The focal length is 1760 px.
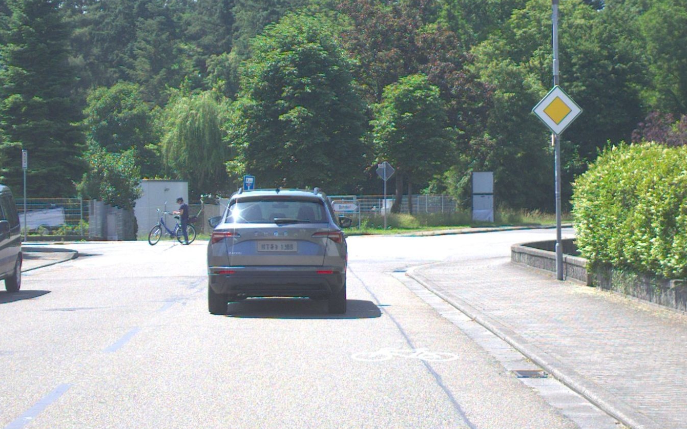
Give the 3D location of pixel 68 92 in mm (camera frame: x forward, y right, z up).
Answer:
(71936, -11284, 4953)

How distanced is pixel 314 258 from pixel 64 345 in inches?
171

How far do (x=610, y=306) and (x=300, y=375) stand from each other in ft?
28.3

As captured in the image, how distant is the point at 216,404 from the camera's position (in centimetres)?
1283

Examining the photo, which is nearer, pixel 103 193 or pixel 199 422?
pixel 199 422

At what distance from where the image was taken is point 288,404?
41.9ft

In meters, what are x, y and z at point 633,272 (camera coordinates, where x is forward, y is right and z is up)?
(23.88, 3.94, -0.78)

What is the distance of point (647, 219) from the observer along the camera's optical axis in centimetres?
2227

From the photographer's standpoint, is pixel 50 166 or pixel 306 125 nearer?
pixel 50 166

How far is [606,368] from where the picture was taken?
49.9 feet

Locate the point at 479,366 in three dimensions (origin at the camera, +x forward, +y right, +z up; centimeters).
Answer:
(1577, 122, -135)

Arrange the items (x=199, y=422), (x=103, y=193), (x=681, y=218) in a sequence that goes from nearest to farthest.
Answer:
(x=199, y=422) → (x=681, y=218) → (x=103, y=193)

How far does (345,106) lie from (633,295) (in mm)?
54186

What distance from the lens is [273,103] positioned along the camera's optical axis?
2987 inches

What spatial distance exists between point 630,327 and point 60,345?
6.14 m

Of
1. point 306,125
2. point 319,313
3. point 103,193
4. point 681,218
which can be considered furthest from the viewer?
point 306,125

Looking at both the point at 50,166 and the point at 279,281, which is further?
the point at 50,166

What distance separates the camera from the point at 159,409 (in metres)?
12.4

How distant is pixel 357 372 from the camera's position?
1519cm

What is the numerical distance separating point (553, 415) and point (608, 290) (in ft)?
45.5

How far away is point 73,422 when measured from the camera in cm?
1173

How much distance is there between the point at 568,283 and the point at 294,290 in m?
7.98

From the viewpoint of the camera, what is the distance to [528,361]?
646 inches
